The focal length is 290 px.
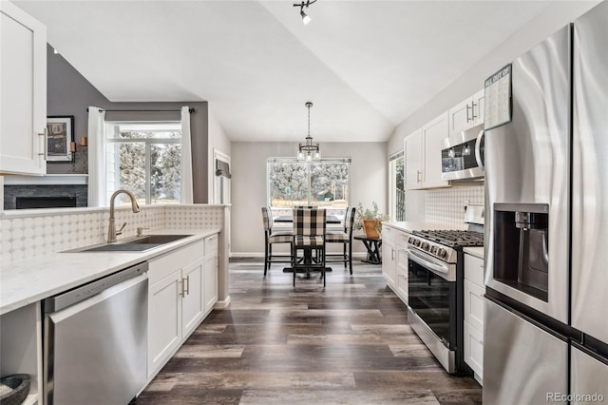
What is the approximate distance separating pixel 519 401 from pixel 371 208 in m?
4.91

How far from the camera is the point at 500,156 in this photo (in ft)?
3.84

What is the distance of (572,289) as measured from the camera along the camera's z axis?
34.2 inches

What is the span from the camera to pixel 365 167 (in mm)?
5961

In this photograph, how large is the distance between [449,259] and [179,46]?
12.2 ft

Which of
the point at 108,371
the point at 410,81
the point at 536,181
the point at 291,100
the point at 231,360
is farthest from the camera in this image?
the point at 291,100

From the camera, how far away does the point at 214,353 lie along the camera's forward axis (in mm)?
2227

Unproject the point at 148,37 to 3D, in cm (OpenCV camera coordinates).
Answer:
(-183, -194, 341)

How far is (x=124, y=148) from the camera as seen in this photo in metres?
4.63

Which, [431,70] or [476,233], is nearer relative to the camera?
[476,233]

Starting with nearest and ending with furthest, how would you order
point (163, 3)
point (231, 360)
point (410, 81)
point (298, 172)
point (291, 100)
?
point (231, 360) → point (163, 3) → point (410, 81) → point (291, 100) → point (298, 172)

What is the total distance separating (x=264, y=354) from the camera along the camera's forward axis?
222 cm

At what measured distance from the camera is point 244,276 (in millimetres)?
4445

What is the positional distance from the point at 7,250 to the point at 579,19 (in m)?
2.48

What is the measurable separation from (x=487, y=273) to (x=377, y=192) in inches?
187

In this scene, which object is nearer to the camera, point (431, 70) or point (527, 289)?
point (527, 289)

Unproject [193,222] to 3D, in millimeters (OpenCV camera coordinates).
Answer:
(-1256, 232, 3281)

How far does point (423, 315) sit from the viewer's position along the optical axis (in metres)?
2.36

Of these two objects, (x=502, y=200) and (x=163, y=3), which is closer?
(x=502, y=200)

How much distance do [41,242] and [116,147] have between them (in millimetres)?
3521

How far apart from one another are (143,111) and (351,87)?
319 centimetres

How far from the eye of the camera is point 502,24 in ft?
7.39

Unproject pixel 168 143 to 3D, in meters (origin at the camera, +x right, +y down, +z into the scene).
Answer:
(-2.17, -0.95, 4.63)
